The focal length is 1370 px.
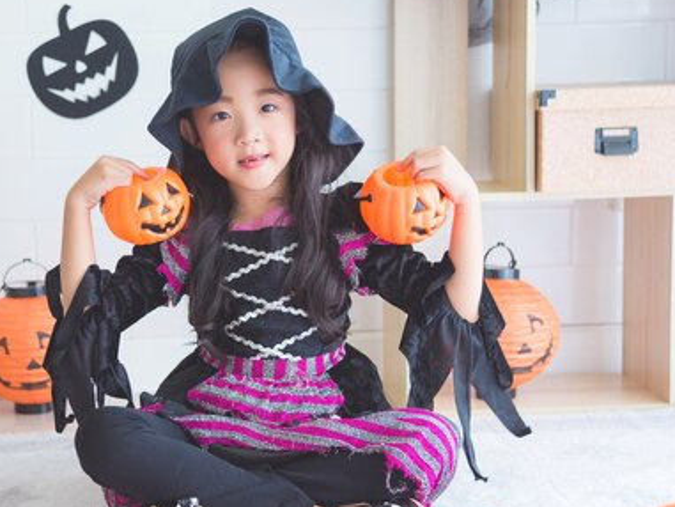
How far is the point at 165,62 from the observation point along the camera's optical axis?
3.02 meters

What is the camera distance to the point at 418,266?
2236 mm

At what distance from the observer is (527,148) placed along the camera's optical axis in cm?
284

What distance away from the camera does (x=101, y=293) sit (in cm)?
220

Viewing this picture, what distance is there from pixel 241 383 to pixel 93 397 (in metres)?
0.24

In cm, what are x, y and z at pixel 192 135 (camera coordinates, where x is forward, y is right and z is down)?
(221, -24, -19)

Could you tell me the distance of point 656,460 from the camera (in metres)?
2.55

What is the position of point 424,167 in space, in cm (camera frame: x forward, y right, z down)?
(207, 13, -13)

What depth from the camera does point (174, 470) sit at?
2049 millimetres

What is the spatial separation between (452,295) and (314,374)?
0.86ft

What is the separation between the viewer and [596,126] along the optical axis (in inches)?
111

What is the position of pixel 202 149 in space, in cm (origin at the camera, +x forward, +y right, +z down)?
(223, -22, -17)

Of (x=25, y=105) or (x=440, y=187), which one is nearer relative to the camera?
(x=440, y=187)

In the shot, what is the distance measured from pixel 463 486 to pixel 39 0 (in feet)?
4.65

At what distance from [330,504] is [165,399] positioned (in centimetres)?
35

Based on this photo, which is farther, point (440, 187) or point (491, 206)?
point (491, 206)

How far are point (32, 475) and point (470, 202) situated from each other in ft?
3.16

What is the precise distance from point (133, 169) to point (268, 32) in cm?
30

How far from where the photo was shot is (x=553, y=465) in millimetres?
2513

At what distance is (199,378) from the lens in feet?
7.51
